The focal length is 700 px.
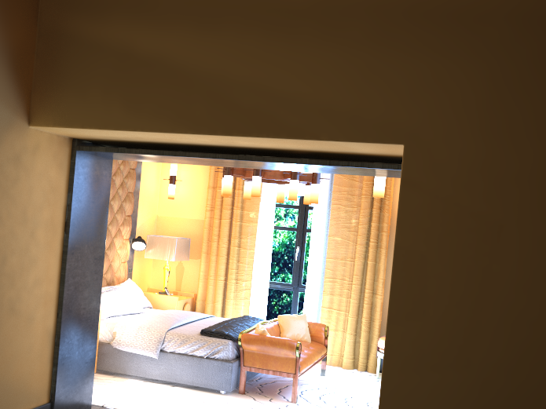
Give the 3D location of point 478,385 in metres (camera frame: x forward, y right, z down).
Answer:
(3.83, 1.12, 0.99)

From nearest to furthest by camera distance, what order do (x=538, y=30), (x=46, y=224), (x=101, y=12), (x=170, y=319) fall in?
1. (x=538, y=30)
2. (x=101, y=12)
3. (x=46, y=224)
4. (x=170, y=319)

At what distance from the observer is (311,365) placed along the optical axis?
7195 millimetres

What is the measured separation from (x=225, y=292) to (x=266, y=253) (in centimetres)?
76

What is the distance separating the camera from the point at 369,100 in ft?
13.4

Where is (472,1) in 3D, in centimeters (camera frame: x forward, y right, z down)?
(396, 109, -112)

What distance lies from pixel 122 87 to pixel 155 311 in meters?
4.36

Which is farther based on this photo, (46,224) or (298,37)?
(46,224)

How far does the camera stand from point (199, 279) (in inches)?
361

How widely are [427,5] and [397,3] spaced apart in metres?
0.17

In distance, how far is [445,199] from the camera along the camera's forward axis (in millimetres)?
3932

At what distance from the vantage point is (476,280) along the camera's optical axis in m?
3.86

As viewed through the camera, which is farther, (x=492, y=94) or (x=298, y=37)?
(x=298, y=37)

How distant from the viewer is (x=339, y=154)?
474cm

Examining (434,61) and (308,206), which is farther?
(308,206)

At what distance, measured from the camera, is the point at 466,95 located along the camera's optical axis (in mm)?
3937

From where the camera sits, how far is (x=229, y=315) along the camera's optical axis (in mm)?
9008

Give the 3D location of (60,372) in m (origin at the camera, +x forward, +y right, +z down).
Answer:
(5.17, -1.62, 1.28)

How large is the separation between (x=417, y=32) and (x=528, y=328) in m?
1.74

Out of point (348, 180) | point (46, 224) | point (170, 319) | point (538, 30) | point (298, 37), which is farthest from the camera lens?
point (348, 180)

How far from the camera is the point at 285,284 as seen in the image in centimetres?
932

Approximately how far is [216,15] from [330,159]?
1383mm

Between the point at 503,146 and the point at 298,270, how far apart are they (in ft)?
18.4
